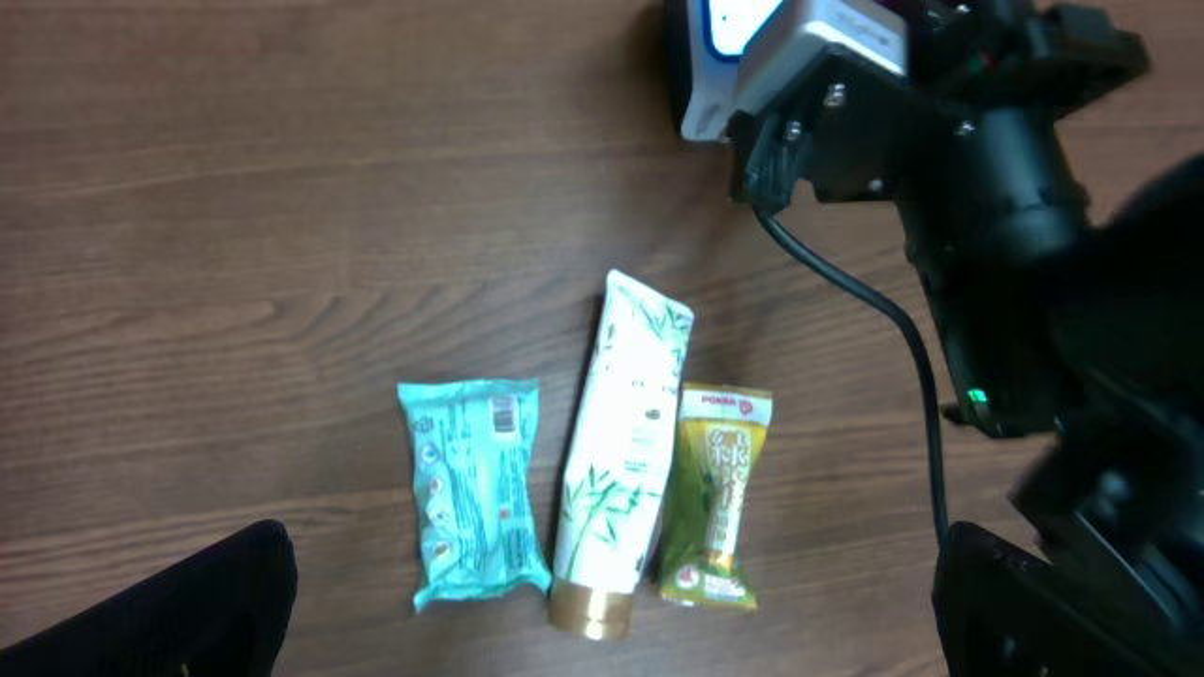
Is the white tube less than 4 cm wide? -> No
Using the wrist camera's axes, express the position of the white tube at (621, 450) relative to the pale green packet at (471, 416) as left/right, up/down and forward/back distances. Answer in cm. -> Right by 9.0 cm; down by 2.0 cm; back by 0.1 cm
